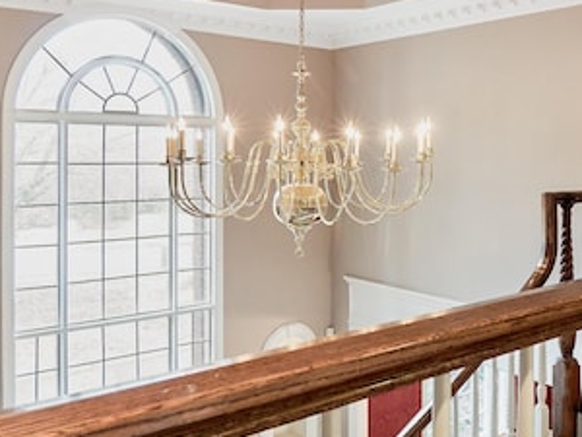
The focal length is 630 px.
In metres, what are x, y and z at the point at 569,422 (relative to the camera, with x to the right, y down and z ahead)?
(1.23, 0.89, 2.72)

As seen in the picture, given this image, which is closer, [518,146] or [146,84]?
[518,146]

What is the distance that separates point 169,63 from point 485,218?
3.02 meters

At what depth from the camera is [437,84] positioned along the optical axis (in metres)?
5.25

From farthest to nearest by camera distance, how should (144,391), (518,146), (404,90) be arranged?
(404,90) > (518,146) > (144,391)

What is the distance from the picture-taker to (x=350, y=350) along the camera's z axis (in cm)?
67

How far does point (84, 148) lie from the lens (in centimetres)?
540

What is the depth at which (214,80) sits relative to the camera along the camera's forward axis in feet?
18.7

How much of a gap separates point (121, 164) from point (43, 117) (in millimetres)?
703

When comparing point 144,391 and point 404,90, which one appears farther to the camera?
point 404,90

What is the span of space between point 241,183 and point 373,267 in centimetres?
147

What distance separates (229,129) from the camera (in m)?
2.96

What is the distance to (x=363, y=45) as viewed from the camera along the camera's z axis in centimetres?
597

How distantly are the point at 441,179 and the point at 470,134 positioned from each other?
0.49m

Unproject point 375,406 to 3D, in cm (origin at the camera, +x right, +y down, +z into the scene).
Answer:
(82, 174, 607)

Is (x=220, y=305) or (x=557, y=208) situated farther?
(x=220, y=305)

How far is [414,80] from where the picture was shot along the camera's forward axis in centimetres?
547

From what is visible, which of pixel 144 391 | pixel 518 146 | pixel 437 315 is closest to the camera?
pixel 144 391

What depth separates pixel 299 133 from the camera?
9.95 ft

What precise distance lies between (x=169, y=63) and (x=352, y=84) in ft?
5.63

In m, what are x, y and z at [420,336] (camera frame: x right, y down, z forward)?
(0.14, 0.13, 0.70)

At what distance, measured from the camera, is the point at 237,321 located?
6.02 m

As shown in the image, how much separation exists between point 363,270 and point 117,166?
2.43m
